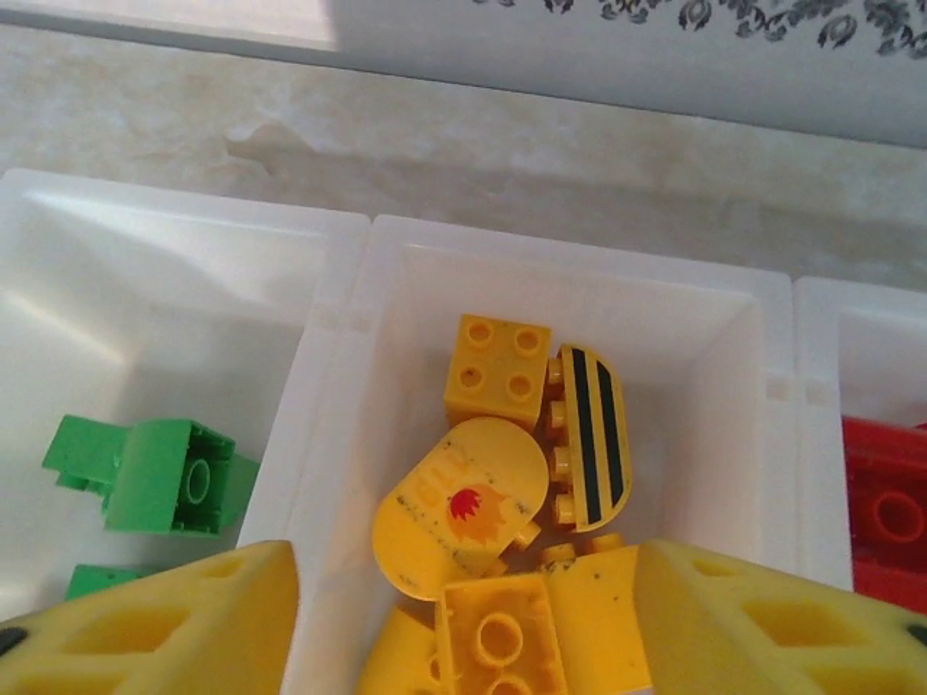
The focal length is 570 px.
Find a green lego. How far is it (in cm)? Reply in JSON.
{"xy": [168, 477], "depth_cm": 15.7}
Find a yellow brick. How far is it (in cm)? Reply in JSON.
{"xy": [497, 369], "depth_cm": 18.9}
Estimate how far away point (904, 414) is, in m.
0.201
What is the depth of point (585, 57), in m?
0.275
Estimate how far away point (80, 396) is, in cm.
21.1
